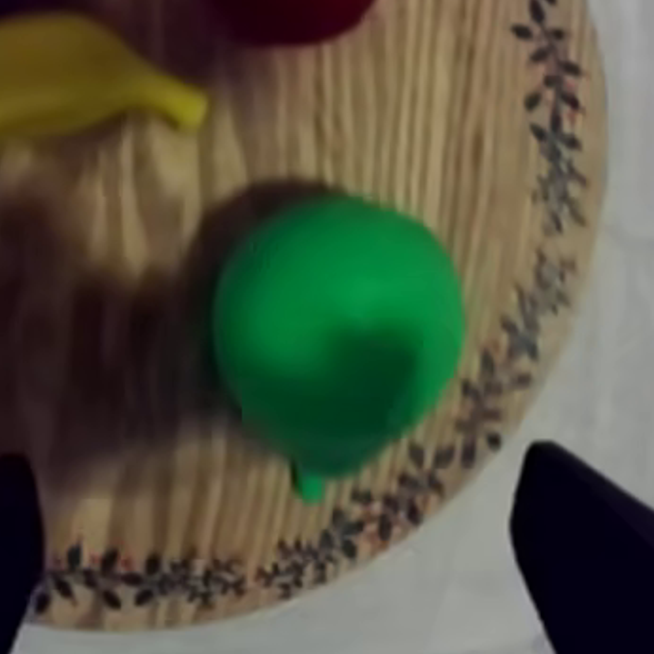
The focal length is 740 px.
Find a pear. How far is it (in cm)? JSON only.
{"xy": [337, 333], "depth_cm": 18.0}
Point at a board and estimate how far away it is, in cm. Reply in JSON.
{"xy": [481, 123], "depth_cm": 23.5}
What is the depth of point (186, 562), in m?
0.237
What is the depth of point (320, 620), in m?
0.268
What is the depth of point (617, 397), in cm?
28.5
